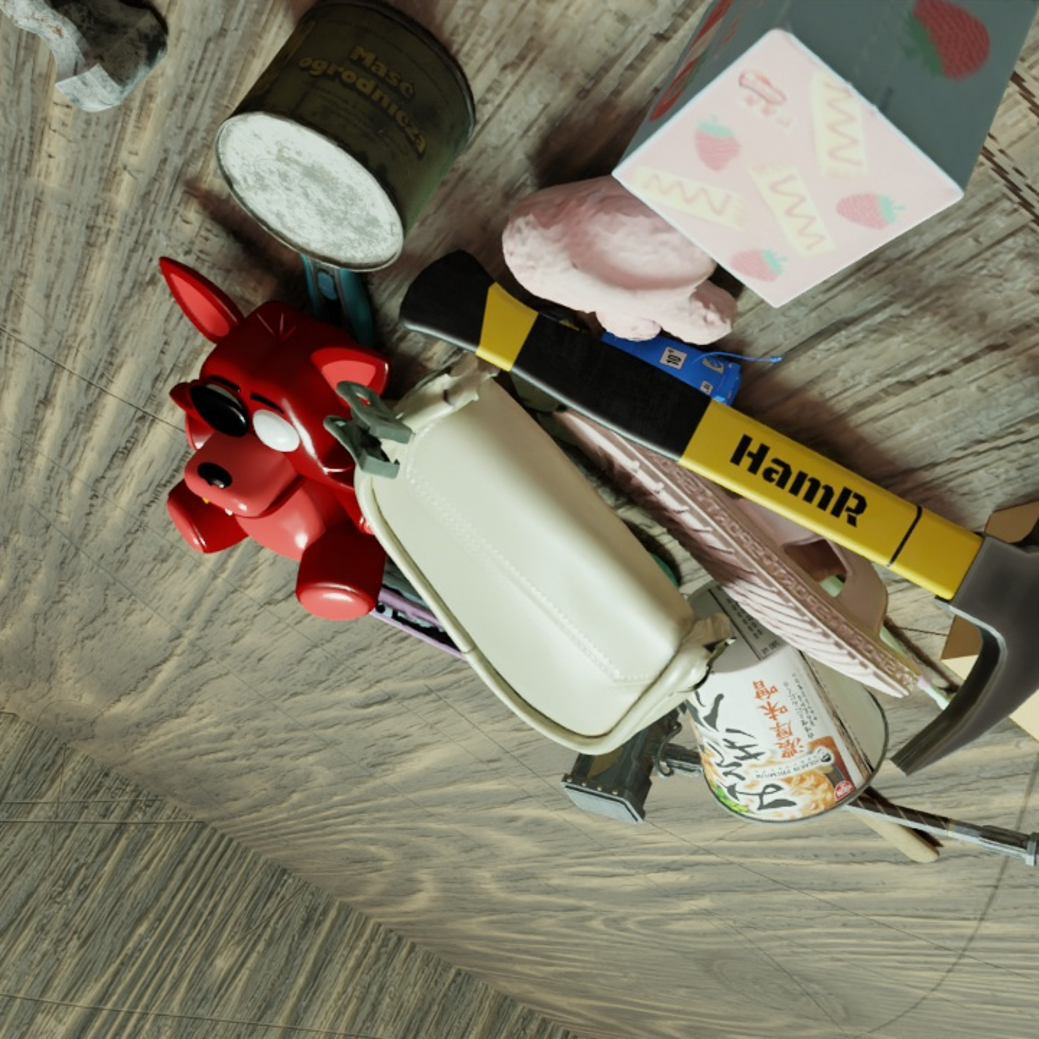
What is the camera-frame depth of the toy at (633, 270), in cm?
59.0
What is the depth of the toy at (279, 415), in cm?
77.7
